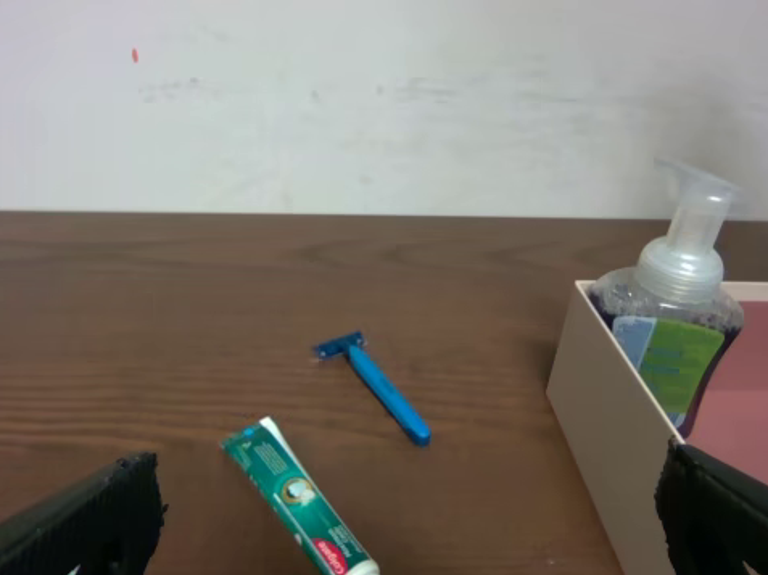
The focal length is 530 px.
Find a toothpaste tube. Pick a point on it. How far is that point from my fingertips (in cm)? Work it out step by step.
Where the fingertips would meet: at (393, 476), depth ≈ 9.5 cm
Toothpaste tube: at (258, 448), depth ≈ 29.9 cm
Ahead = object depth - fingertip depth = 29.9 - 9.5 = 20.4 cm
Right of the fingertips ≈ -7.9 cm
Down from the fingertips ≈ 5.7 cm
Straight-line distance = √(ahead² + right² + down²) = √(20.4² + (-7.9)² + 5.7²) = 22.6 cm
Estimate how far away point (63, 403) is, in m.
0.338
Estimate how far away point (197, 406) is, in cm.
34.2
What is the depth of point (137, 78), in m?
0.522
